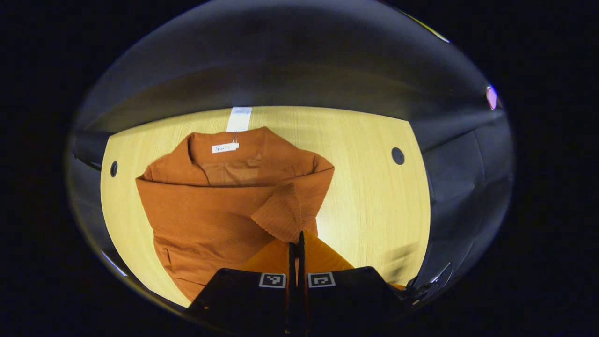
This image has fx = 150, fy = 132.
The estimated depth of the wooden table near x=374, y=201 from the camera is 11.8 inches.
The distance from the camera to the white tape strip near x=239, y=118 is 11.2 inches.
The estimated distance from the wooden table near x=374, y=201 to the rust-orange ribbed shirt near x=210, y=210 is 13.1 inches.
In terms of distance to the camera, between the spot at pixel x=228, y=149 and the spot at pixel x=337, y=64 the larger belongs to the spot at pixel x=228, y=149.
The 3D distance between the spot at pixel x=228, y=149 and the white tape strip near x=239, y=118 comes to 3.4 inches.
